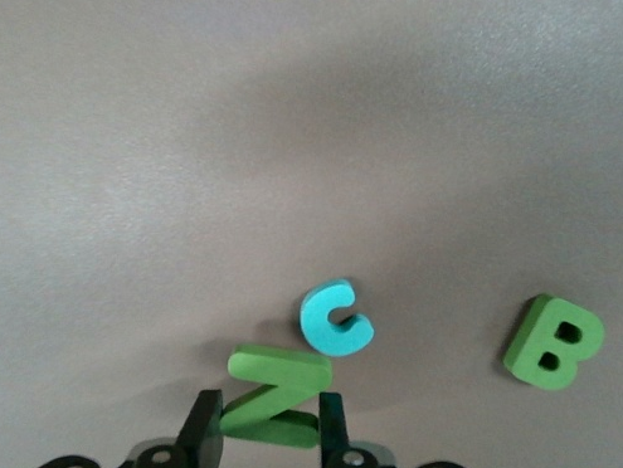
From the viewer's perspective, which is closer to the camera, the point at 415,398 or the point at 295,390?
the point at 295,390

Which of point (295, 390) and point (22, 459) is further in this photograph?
point (22, 459)

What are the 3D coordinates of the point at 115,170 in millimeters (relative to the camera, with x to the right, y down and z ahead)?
(-65, -21, 159)

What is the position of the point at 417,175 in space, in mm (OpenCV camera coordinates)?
(35, -19, 163)

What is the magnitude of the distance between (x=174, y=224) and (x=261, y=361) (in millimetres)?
54

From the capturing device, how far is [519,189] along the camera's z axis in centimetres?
16.5

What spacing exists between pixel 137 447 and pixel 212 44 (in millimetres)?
140

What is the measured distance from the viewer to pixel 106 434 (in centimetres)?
17.4

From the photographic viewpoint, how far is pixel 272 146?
16.0 cm

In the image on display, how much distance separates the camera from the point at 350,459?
0.115 meters

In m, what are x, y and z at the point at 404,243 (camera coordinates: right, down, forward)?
(0.031, 0.003, 0.166)

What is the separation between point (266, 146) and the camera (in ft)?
0.524

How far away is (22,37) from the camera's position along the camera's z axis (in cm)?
15.2

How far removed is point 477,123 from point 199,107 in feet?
0.296

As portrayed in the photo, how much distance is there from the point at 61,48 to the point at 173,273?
8.0cm

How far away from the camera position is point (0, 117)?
15.5 centimetres

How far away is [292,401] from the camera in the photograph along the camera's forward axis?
0.490 feet

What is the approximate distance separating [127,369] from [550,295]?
0.151 m

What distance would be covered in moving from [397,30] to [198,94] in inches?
2.60

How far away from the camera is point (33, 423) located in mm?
172
